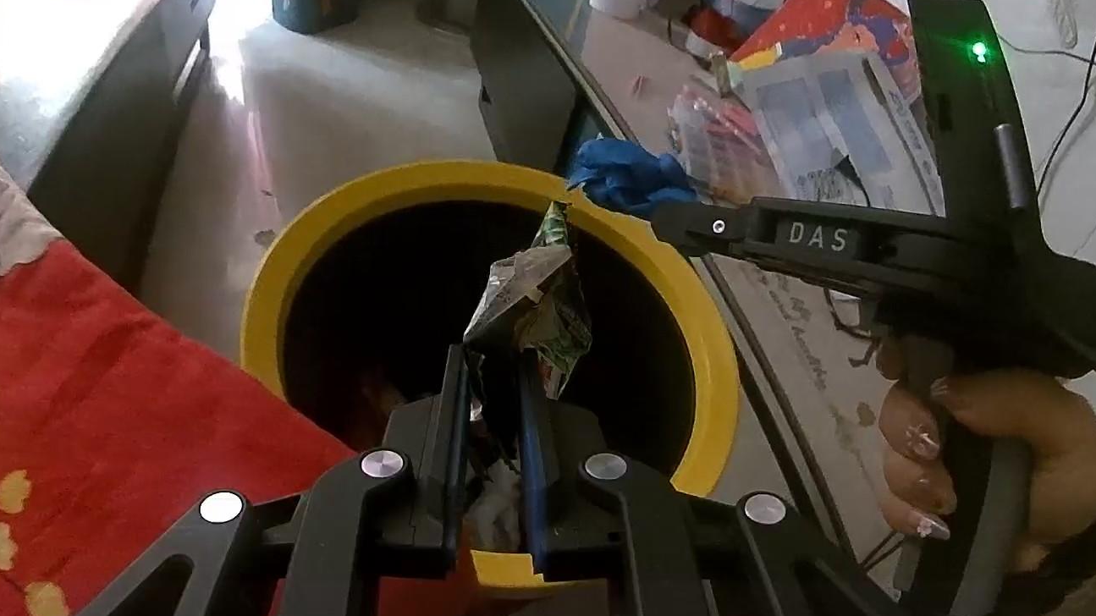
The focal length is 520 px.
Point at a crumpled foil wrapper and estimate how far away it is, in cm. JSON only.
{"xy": [531, 311], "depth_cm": 11.7}
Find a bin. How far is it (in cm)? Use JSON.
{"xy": [713, 358], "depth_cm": 27.5}
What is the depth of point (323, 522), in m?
0.063
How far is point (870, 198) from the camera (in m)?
0.494
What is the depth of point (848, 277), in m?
0.116
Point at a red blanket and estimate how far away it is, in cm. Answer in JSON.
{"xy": [74, 400], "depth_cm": 12.7}
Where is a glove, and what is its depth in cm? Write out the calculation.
Position in the image: (628, 180)
Opposite edges: (622, 213), (644, 148)
Size in pixels = √((644 - 622)² + (213 - 148)²) = 69 px
True size ≈ 3.1 cm
Depth = focal length · true size / size in pixels = 520 · 3.1 / 69 = 23.4 cm
